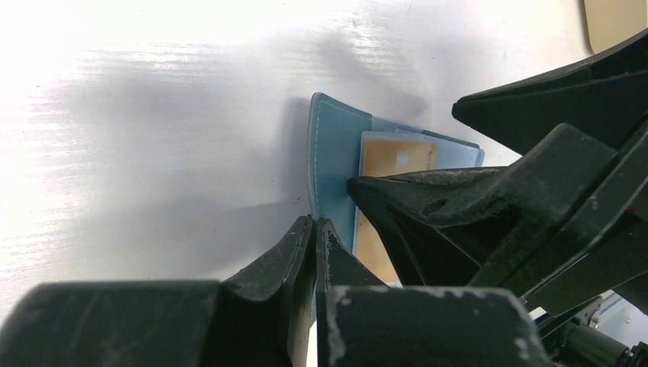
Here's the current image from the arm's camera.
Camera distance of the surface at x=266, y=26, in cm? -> Its depth is about 15.0 centimeters.
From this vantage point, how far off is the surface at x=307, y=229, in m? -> Estimated at 0.125 meters.
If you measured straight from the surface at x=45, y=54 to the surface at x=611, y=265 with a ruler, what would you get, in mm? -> The distance is about 190 millimeters.
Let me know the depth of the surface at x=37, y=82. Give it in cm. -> Approximately 11.4 centimeters.
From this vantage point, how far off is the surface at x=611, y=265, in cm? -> 9.1 centimeters from the camera.
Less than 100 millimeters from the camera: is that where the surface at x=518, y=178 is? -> yes
